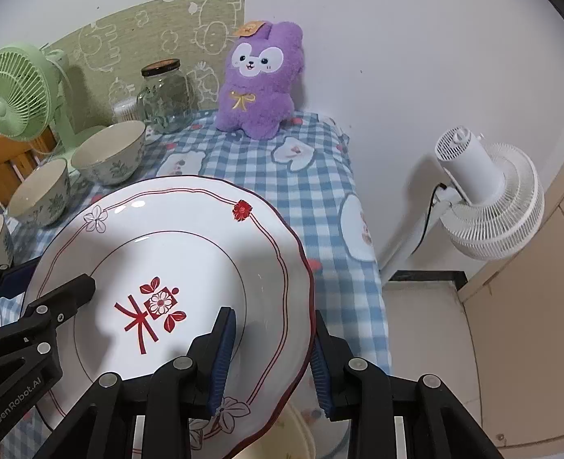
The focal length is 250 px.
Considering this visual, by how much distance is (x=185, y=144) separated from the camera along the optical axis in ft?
1.294

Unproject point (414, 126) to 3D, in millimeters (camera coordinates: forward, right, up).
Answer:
(509, 321, 253)

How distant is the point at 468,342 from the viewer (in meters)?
0.881

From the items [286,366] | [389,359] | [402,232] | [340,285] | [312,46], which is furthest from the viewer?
[402,232]

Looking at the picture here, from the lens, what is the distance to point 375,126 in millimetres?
521

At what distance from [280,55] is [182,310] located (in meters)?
0.387

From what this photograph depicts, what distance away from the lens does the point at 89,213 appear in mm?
139

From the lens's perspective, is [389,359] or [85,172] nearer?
[389,359]

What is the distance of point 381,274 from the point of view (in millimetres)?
706

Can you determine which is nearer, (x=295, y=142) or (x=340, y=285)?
(x=340, y=285)

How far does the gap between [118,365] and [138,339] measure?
0.069 feet

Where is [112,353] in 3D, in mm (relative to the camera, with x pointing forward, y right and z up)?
(109, -99, -70)

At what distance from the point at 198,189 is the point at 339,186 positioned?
0.715ft

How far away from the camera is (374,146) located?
1.840 feet

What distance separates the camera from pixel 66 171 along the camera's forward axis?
25.8 cm

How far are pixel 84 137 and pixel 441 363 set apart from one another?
1470 mm

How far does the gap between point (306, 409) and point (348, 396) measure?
134 mm

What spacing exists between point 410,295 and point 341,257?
99.3 cm

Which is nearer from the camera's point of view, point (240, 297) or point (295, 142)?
point (240, 297)

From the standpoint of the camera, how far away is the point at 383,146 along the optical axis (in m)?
0.560

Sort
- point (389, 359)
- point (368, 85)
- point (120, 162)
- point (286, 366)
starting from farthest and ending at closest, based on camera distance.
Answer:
point (368, 85)
point (120, 162)
point (389, 359)
point (286, 366)

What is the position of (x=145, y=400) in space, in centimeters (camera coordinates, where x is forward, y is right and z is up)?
(5.6, -4.2, -5.2)

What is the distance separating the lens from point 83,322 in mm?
114
